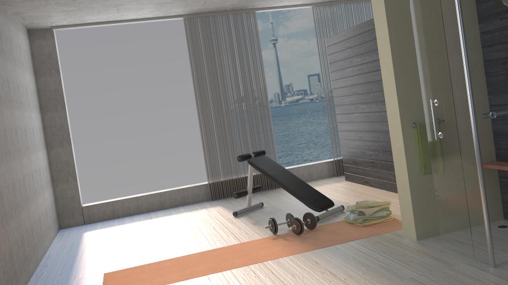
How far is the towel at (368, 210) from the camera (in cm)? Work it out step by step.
Opposite edges: (347, 211), (389, 207)
Actual size ≈ 42.5 cm
Apparent size = √((389 - 347)² + (211 - 207)²) = 42 px
Focal length ≈ 500 px
Distance from the camera = focal length × actual size / apparent size = 500 × 42.5 / 42 = 506.0 cm
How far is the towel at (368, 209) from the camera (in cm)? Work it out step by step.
Opposite edges: (346, 208), (388, 208)
Actual size ≈ 42.2 cm
Apparent size = 388 - 346 = 42 px
Distance from the camera = focal length × actual size / apparent size = 500 × 42.2 / 42 = 502.4 cm
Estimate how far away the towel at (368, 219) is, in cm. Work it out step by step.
Opposite edges: (344, 218), (392, 218)
Actual size ≈ 47.9 cm
Apparent size = 392 - 344 = 48 px
Distance from the camera = focal length × actual size / apparent size = 500 × 47.9 / 48 = 499.0 cm
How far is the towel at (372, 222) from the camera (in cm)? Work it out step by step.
Opposite edges: (357, 225), (393, 217)
Actual size ≈ 36.1 cm
Apparent size = √((393 - 357)² + (225 - 217)²) = 37 px
Distance from the camera = focal length × actual size / apparent size = 500 × 36.1 / 37 = 487.8 cm
